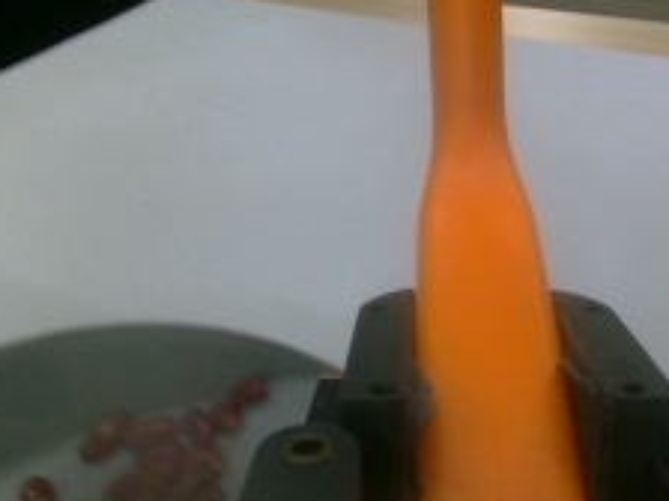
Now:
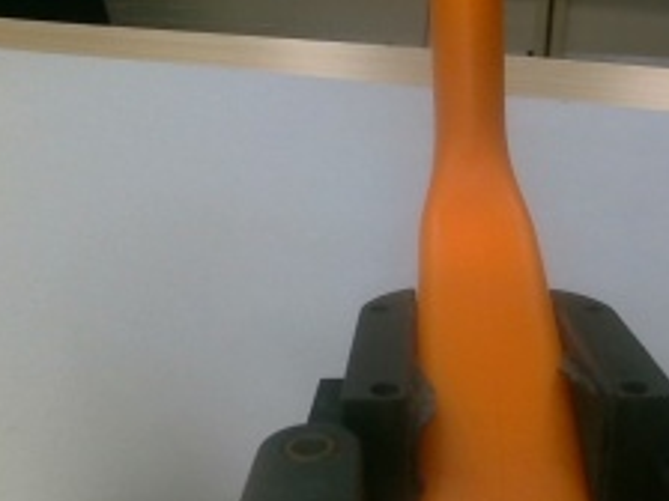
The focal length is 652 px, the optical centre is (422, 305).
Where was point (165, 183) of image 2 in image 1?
[621, 177]
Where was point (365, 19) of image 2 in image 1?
[620, 1]
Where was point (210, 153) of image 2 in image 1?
[658, 148]
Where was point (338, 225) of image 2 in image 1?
out of view
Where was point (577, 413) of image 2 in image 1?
on the gripper
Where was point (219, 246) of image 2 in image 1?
out of view
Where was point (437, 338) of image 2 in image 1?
moved
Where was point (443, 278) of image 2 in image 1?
moved
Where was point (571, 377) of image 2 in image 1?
on the gripper
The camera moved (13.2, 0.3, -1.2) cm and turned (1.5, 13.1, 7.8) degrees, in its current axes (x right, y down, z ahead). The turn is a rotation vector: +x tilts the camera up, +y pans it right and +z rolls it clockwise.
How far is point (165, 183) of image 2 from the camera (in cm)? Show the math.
Match in image 1: (621, 177)
Lens distortion: small
Corrected for the turn = (621, 177) rotated by (-1.5, -13.1, -7.8) degrees = (449, 184)
Shift in x = 449 − 165 = 284 px
Pixels from centre = 449 − 422 = 27 px
Depth = (focal length × move right − pixels from centre × move ahead) ÷ shift = (652 × 13.2 − 27 × (-1.2)) ÷ 284 = (8606.4 − (-32.4)) ÷ 284 = 8638.8 ÷ 284 = 30.4 cm
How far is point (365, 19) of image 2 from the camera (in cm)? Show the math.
Match in image 1: (620, 1)
Lens distortion: small
Corrected for the turn = (620, 1) rotated by (-1.5, -13.1, -7.8) degrees = (425, 18)
Shift in x = 425 − 365 = 60 px
Pixels from centre = 425 − 422 = 3 px
Depth = (focal length × move right − pixels from centre × move ahead) ÷ shift = (652 × 13.2 − 3 × (-1.2)) ÷ 60 = (8606.4 − (-3.6)) ÷ 60 = 8610 ÷ 60 = 143.5 cm
